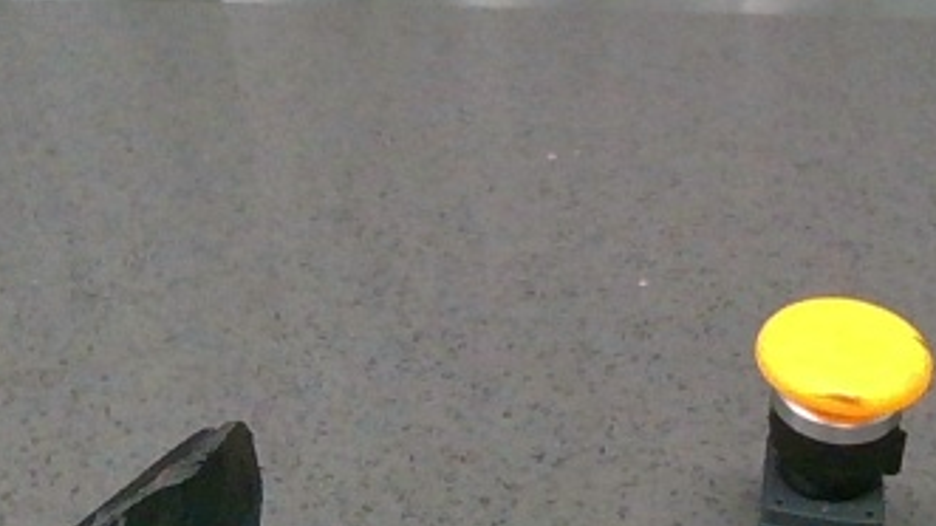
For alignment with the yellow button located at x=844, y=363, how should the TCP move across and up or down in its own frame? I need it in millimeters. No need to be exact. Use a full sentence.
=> Aligning the claw with the yellow button located at x=844, y=363 in the gripper's frame takes 43 mm to the right and 85 mm down.
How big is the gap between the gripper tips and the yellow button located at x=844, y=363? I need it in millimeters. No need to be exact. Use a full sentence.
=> The gap from the gripper tips to the yellow button located at x=844, y=363 is around 151 mm.
